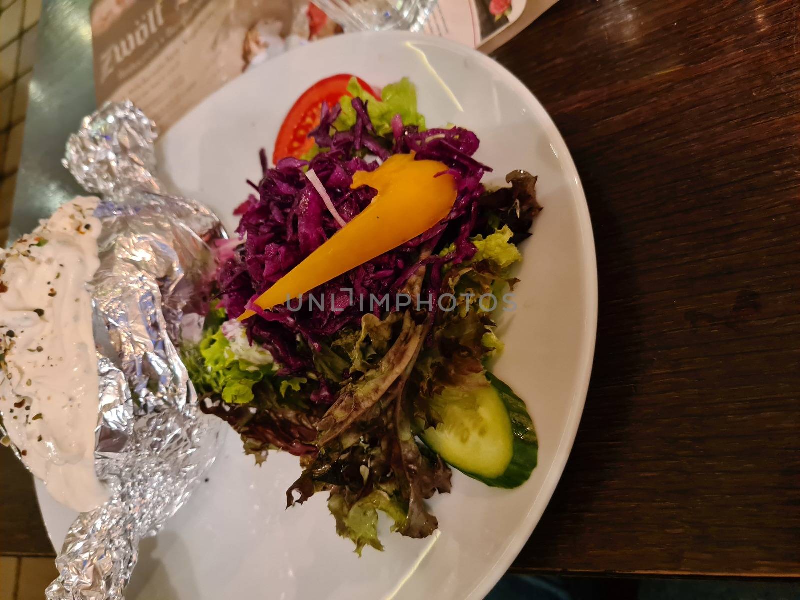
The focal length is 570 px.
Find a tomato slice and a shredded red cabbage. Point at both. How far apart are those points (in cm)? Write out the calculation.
Tomato slice: pixel (310, 115), depth: about 27.5 cm
Shredded red cabbage: pixel (310, 226), depth: about 20.9 cm
Difference across the image: about 6.2 cm
Depth difference = 27.5 - 20.9 = 6.6 cm
Straight-line distance = sqrt(difference across the image^2 + depth difference^2) = sqrt(6.2^2 + 6.6^2) = 9.1 cm
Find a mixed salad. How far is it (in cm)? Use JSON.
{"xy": [371, 312], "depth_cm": 20.4}
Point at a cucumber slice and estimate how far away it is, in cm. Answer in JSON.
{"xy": [485, 432], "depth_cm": 18.1}
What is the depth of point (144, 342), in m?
0.226
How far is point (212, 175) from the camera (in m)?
0.298
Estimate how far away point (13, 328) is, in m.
0.229
